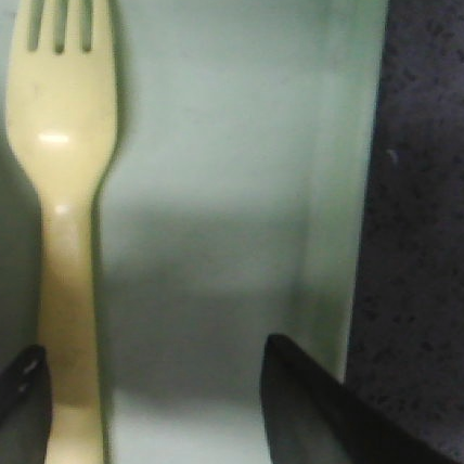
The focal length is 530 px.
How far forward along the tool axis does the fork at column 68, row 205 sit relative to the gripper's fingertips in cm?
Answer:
Looks like 2.2 cm.
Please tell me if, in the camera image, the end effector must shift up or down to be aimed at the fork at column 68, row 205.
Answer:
Camera frame says up.
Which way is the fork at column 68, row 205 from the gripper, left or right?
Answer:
Looks like left.
